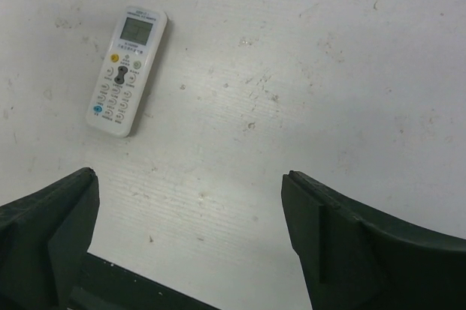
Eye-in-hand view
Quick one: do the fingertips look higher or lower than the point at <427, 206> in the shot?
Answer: higher
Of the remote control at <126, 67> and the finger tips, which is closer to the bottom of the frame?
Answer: the finger tips
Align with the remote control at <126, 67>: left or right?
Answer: left
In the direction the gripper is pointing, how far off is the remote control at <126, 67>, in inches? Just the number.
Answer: 6.8
